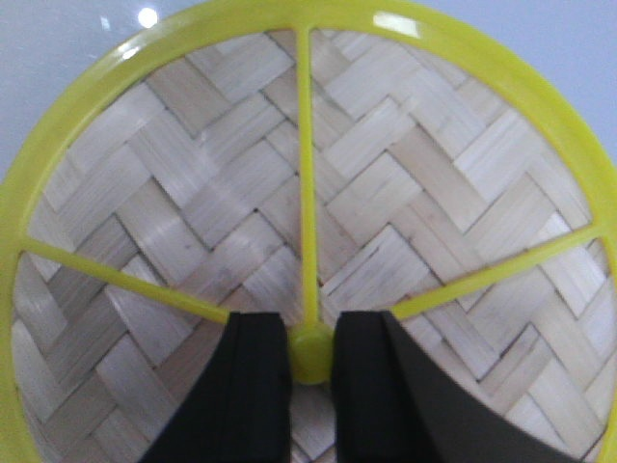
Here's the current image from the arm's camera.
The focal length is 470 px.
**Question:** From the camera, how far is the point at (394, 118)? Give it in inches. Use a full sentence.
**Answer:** The estimated depth of the point at (394, 118) from the camera is 5.8 inches.

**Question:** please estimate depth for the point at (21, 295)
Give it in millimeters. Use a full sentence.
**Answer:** In this image, the depth of the point at (21, 295) is roughly 142 millimeters.

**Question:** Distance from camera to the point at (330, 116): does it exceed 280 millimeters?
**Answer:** No

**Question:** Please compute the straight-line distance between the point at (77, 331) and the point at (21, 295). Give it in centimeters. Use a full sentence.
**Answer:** The vector from the point at (77, 331) to the point at (21, 295) has a length of 2.2 centimeters.

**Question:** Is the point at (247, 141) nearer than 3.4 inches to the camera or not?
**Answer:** No

